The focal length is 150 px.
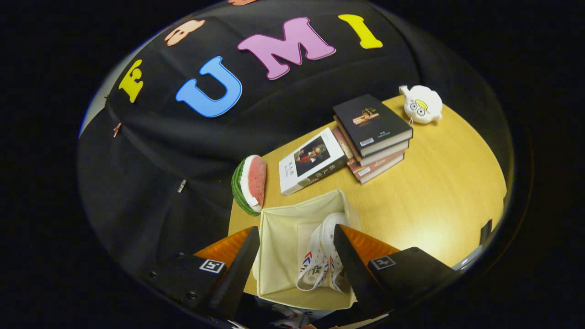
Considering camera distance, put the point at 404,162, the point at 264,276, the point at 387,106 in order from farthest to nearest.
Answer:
the point at 387,106, the point at 404,162, the point at 264,276

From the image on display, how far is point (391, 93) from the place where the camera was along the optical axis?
628mm

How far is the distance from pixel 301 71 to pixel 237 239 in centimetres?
71.7

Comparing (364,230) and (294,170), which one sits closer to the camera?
(364,230)

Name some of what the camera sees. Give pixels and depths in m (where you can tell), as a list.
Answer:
- cream fabric storage box (279, 228): 0.340 m
- white plush toy (421, 104)
- wooden table (434, 196)
- watermelon-slice toy (250, 183): 0.560 m
- white canvas shoe (317, 262)
- single book (311, 161): 0.502 m

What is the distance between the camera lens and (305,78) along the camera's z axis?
0.565 metres

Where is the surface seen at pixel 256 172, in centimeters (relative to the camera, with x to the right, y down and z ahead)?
(-17.1, 0.8, 60.9)

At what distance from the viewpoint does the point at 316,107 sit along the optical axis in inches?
27.16

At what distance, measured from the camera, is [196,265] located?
5.7 centimetres

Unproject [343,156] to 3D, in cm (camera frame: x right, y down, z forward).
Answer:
(13.5, -4.5, 42.2)

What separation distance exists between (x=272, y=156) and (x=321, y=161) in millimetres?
376

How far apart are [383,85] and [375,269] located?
2.997 feet

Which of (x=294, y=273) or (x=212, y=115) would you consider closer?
(x=294, y=273)

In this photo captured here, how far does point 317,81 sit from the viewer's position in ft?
1.894

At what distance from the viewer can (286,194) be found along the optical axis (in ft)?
1.771

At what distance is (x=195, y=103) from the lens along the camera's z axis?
0.552 meters

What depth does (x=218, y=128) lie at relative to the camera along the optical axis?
2.287ft

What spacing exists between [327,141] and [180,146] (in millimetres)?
823
